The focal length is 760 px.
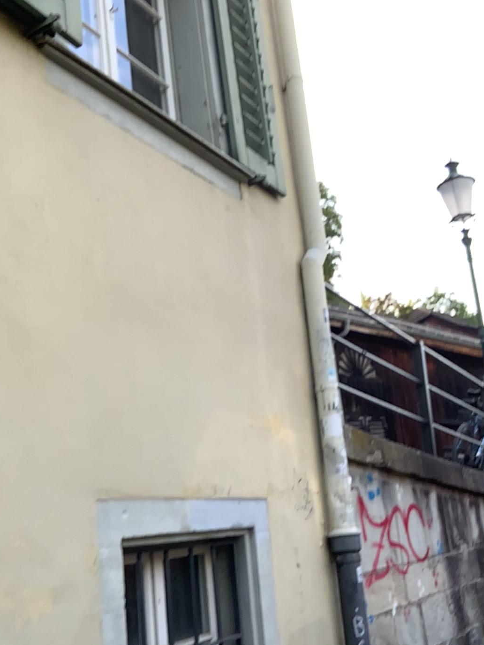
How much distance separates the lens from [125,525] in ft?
7.68

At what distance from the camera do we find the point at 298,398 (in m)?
3.48

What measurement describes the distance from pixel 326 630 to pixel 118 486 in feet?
4.52

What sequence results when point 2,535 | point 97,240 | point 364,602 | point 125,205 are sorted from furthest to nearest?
1. point 364,602
2. point 125,205
3. point 97,240
4. point 2,535

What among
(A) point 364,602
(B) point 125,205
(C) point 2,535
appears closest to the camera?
(C) point 2,535

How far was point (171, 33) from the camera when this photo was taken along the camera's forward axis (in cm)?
354

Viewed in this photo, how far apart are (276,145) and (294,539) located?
192 centimetres

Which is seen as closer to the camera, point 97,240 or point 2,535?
point 2,535

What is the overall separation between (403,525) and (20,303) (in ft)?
9.86

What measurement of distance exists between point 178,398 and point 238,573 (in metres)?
0.78

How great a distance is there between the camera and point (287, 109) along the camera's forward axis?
404cm

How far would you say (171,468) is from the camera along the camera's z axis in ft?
8.41

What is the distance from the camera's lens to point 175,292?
2.83 m

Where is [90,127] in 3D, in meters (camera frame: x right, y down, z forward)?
(-0.51, -0.66, 2.61)

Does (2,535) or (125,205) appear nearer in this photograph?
(2,535)

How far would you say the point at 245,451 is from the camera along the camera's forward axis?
300 cm

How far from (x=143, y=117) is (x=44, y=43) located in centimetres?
50

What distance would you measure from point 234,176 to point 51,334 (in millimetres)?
1525

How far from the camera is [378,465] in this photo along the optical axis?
168 inches

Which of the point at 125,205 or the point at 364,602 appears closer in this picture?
the point at 125,205

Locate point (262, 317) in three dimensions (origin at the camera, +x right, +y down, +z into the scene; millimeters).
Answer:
(94, -21, 3406)

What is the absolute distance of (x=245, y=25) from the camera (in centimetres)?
381

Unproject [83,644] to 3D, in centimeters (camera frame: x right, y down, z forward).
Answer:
(-43, 88, 202)
